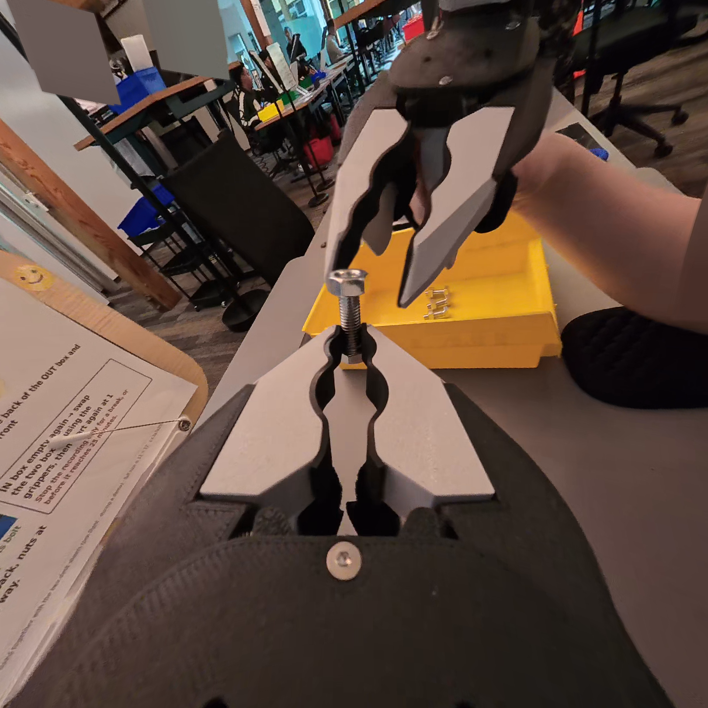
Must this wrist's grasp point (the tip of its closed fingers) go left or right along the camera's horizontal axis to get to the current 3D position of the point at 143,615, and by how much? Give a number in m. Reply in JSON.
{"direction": "left", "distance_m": 0.031}

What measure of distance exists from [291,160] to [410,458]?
5.35 metres

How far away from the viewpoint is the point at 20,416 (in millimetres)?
229

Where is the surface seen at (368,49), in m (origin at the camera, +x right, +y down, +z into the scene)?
(0.239, -4.987, 4.872)

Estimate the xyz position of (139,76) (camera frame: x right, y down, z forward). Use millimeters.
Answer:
(-1148, -1481, 1588)

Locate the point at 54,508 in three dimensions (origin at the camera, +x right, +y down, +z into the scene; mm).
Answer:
(-228, 118, 226)

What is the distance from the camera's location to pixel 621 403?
0.29m

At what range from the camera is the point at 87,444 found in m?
0.25

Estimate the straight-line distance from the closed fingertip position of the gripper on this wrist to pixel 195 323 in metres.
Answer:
2.62

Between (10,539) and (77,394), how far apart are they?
10.8cm

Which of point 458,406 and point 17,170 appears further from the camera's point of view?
point 17,170

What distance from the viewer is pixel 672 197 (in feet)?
0.78

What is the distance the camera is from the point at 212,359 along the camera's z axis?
196.0 centimetres

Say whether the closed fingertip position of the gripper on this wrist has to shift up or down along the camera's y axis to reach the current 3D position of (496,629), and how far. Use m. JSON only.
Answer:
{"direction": "down", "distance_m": 0.054}

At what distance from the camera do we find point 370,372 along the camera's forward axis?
0.340 ft

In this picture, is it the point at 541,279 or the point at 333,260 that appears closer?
the point at 333,260

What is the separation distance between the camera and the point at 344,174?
5.91 inches

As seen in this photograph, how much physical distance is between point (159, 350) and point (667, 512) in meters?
0.48

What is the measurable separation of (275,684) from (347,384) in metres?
0.41

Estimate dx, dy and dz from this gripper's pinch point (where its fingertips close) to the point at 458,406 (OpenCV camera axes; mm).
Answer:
(31, 30, -66)

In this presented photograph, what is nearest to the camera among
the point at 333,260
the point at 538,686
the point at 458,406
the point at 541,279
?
the point at 538,686

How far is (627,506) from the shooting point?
0.24m

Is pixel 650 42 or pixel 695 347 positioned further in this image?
pixel 650 42

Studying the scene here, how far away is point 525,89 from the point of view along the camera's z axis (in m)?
0.14

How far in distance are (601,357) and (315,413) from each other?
0.35 meters

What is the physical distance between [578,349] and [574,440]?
0.10m

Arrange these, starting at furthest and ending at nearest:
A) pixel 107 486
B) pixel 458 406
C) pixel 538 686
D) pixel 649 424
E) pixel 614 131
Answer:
1. pixel 614 131
2. pixel 649 424
3. pixel 107 486
4. pixel 458 406
5. pixel 538 686
